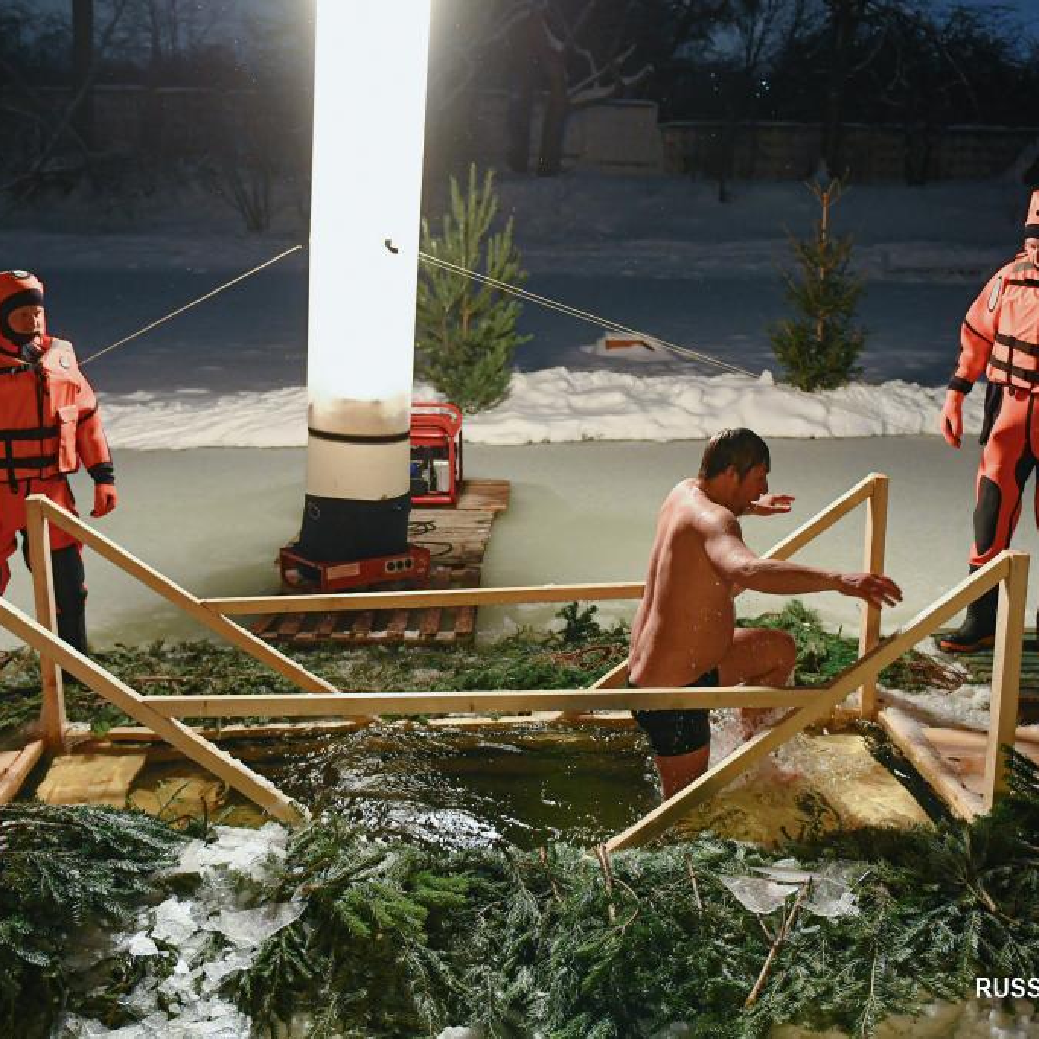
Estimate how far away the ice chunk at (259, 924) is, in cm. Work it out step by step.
Endpoints: (216, 924), (301, 912)
Physical span ≈ 25.5 cm
Span in pixels = √((301 - 216)² + (924 - 912)²) = 86 px
Focal length ≈ 1340 px
Distance from the camera = focal length × physical span / span in pixels = 1340 × 25.5 / 86 = 397.3 cm
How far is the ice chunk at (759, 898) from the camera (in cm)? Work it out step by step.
Endpoints: (719, 878), (797, 891)
Physical span ≈ 24.0 cm
Span in pixels = √((797 - 719)² + (891 - 878)²) = 79 px
Distance from the camera = focal length × physical span / span in pixels = 1340 × 24.0 / 79 = 407.1 cm
